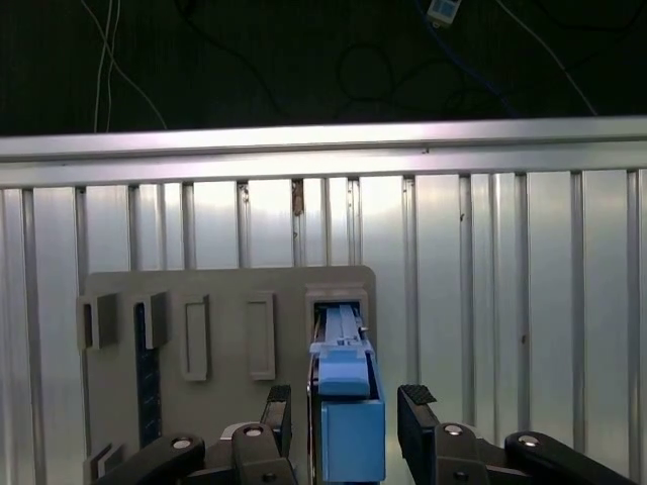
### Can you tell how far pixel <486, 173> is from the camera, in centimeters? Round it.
28

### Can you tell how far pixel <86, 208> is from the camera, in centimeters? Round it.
29

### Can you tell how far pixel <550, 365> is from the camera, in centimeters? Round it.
28

